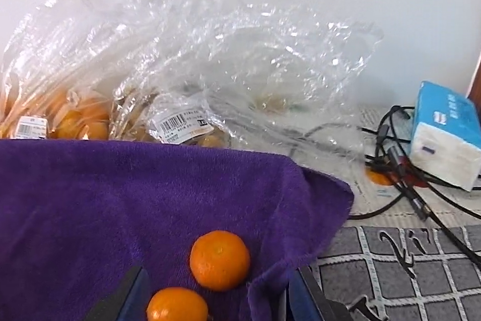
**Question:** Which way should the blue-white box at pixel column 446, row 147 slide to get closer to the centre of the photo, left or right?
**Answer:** Left

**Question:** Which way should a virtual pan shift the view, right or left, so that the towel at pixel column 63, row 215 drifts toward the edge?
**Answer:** Right

